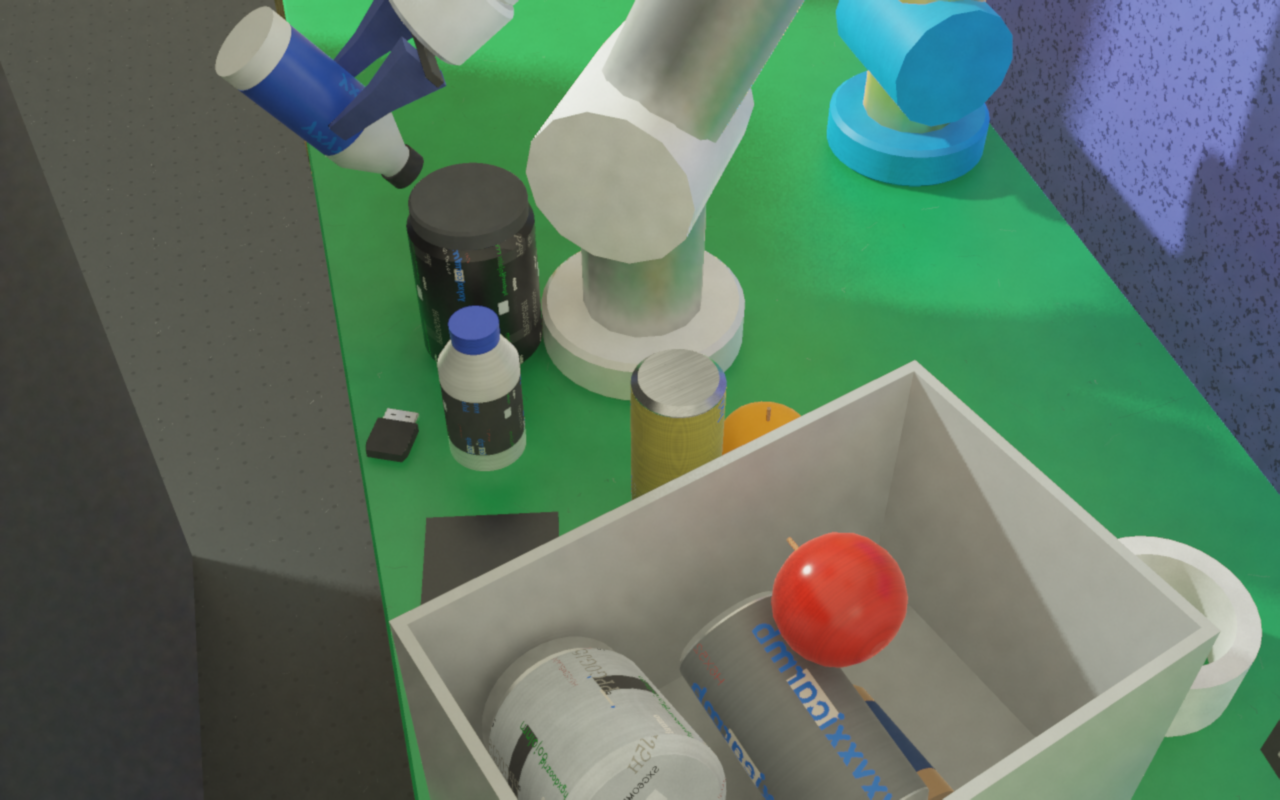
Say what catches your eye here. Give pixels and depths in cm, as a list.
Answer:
- bottle (481,392): 82.2 cm

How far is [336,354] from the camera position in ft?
7.280

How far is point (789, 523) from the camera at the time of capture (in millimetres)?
723

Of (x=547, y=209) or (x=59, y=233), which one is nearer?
(x=547, y=209)

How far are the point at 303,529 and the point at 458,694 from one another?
1380mm

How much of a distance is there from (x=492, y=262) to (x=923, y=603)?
33.8 cm

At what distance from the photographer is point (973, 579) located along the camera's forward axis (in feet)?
2.383

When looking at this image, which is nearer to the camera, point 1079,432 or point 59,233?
point 1079,432

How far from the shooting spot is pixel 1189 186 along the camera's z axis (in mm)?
1177

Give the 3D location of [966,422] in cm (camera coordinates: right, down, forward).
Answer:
(16.3, 1.1, 67.5)

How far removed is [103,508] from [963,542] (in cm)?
102.3

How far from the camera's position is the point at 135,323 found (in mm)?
2272

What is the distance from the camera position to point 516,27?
1.254m

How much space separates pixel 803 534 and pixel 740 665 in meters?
0.121

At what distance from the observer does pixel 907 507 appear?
0.755m

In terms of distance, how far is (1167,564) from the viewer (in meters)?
0.770

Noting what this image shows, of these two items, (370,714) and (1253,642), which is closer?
(1253,642)

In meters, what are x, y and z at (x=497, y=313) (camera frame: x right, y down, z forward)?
(-0.094, -0.057, 0.891)
